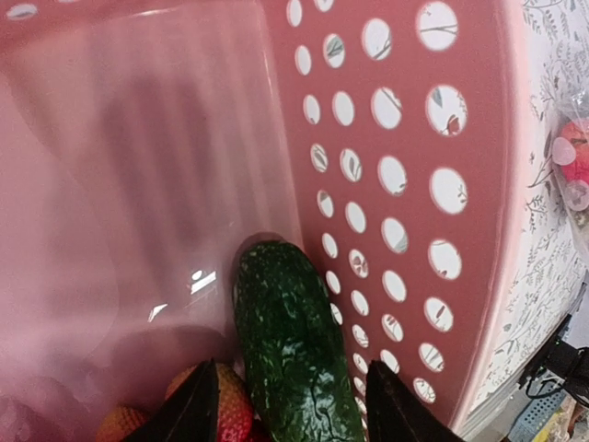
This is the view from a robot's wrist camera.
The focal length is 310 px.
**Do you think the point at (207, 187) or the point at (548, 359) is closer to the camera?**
The point at (207, 187)

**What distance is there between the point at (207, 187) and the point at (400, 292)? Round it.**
7 cm

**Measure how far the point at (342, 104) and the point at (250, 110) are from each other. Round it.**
4 cm

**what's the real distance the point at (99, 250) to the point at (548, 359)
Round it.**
69 cm

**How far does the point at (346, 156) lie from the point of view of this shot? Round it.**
8 cm

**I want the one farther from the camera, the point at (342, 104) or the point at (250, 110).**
The point at (250, 110)

